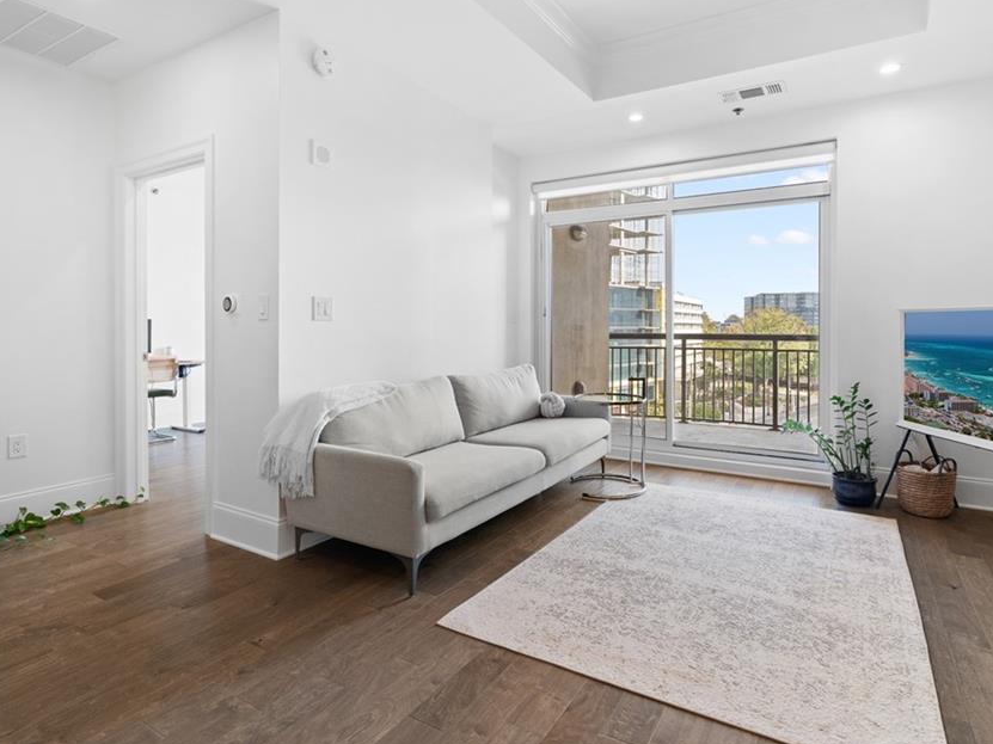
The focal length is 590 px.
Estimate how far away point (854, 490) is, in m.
3.629
